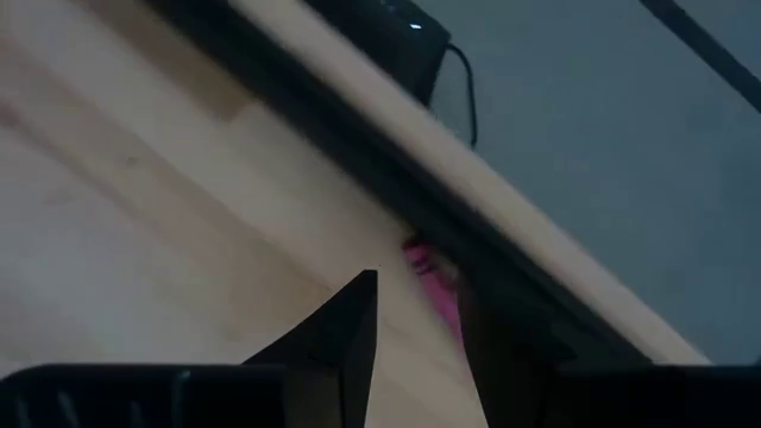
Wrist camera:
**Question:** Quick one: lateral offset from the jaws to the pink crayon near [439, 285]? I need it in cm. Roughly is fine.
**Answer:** About 1 centimetre right, I think.

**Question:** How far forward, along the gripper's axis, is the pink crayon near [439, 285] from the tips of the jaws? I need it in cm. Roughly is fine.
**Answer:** I'd say 4 centimetres.

